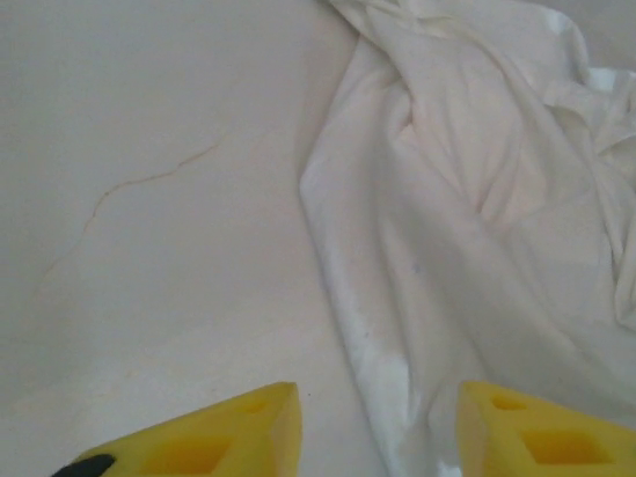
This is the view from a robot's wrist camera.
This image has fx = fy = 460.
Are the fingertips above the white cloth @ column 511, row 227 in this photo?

No.

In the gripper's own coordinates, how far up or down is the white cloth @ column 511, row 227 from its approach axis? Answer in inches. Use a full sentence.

The TCP, moving up or down in the gripper's own frame to center on the white cloth @ column 511, row 227, needs to go 1.8 inches down.

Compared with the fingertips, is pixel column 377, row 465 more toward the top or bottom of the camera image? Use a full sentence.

Pixel column 377, row 465 is nearer the bottom of the camera image than the fingertips.

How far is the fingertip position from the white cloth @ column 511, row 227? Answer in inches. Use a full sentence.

The Euclidean distance from the gripper fingertips to the white cloth @ column 511, row 227 is 8.4 inches.

